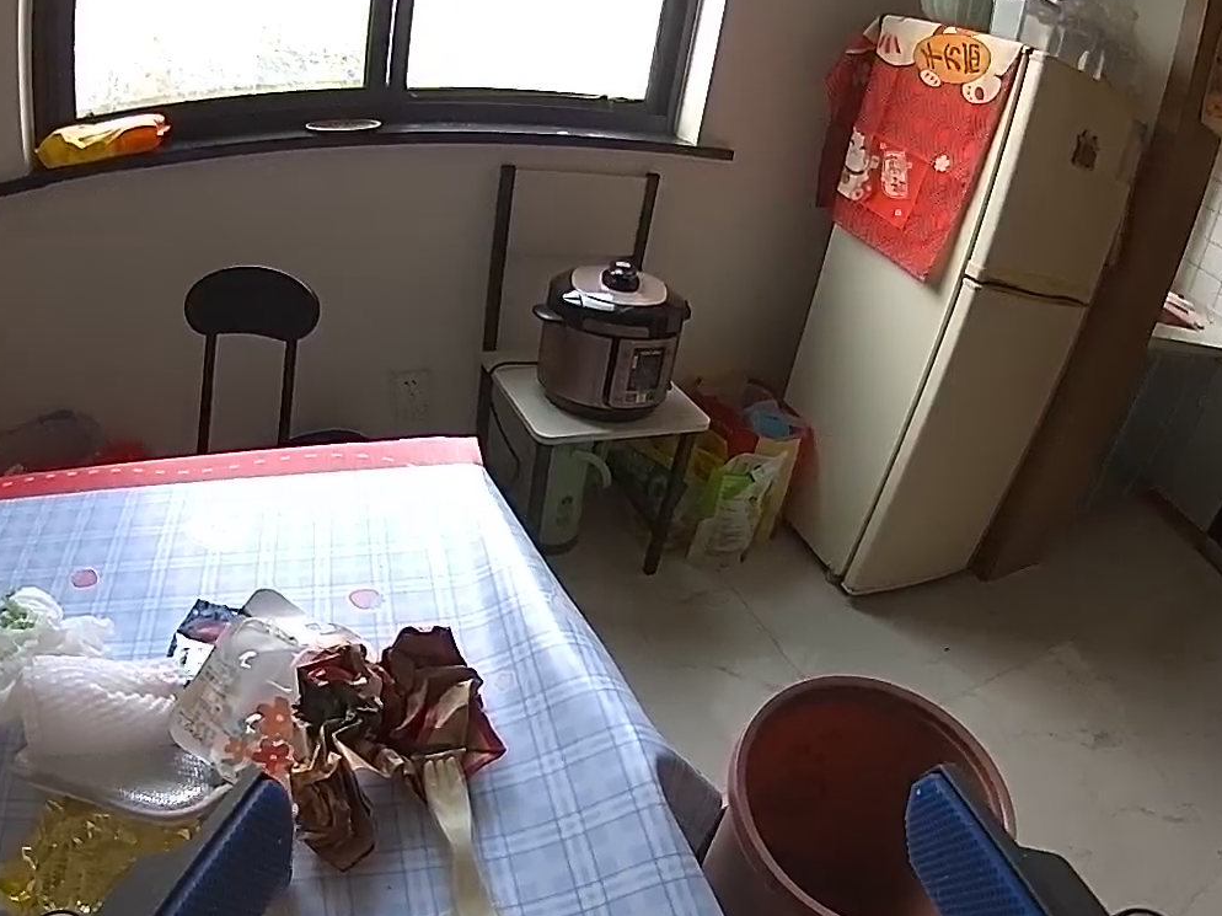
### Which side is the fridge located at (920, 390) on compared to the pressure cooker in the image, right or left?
right

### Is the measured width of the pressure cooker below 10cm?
No.

